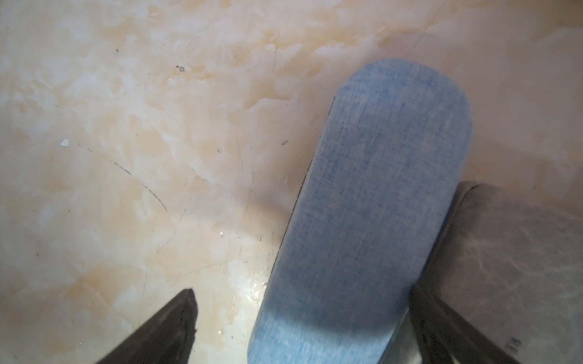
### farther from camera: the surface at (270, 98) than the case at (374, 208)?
yes

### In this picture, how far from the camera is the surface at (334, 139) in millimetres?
approximately 99 millimeters

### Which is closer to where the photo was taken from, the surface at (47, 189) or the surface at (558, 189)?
the surface at (558, 189)

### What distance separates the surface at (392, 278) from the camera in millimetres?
approximately 91 millimeters

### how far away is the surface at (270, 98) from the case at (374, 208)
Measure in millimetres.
approximately 86 millimeters

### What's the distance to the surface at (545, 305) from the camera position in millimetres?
approximately 83 millimeters

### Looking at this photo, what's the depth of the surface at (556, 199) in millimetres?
approximately 108 millimeters

